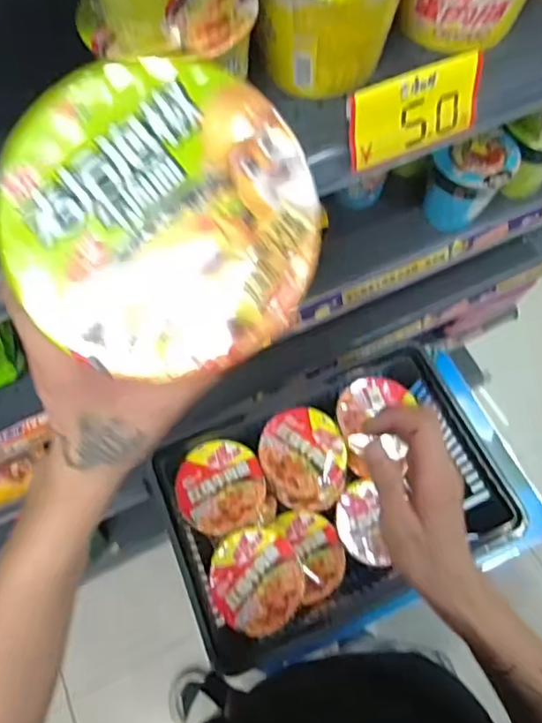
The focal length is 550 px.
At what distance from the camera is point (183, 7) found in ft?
1.128

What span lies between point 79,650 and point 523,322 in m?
2.069

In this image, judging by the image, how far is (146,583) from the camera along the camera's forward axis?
141.8 centimetres

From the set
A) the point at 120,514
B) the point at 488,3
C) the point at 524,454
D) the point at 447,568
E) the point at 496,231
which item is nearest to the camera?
the point at 447,568

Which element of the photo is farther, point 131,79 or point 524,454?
point 524,454

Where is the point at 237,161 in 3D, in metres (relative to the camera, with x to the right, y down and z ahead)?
(-0.014, -0.085, 0.229)

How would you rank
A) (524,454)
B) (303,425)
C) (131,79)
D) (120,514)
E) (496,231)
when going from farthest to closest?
(524,454) > (120,514) > (303,425) > (496,231) > (131,79)

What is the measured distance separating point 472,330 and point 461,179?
0.670 m

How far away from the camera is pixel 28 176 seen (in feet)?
0.722

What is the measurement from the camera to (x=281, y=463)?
864mm

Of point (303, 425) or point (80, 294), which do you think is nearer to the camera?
point (80, 294)

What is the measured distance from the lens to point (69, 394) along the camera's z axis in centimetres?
28.4

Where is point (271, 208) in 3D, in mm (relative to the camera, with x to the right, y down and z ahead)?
(0, -65, 232)

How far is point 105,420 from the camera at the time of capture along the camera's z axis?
0.296 meters

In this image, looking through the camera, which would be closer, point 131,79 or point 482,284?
point 131,79

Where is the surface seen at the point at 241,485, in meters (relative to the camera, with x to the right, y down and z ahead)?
(-0.046, 0.186, 0.863)

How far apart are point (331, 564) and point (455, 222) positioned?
561mm

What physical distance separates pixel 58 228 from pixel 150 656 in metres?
1.423

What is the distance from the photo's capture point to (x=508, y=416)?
2586 mm

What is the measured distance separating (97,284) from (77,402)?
0.086 metres

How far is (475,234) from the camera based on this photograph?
790 millimetres

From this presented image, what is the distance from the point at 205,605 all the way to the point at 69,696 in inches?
33.33

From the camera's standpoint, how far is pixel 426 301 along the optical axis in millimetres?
1057
